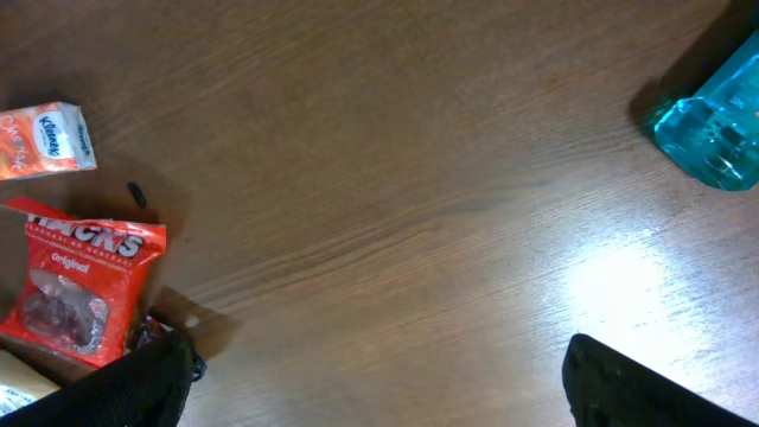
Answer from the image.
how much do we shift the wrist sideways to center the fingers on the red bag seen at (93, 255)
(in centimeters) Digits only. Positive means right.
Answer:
-23.3
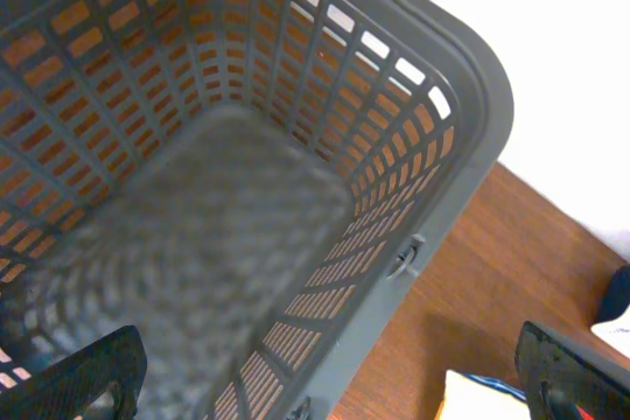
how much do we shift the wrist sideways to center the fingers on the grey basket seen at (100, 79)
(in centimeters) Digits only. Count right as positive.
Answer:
-19.6
